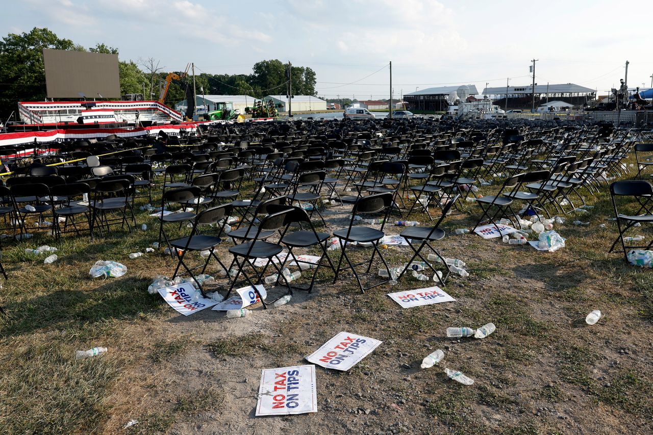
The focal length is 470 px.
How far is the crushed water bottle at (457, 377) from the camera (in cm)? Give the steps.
Edges: (444, 370), (473, 383)
Actual span ≈ 20.8 cm
Apparent span = √((473 - 444)² + (383 - 370)²) = 32 px
Depth = focal length · actual span / apparent span = 470 · 20.8 / 32 = 305.5 cm
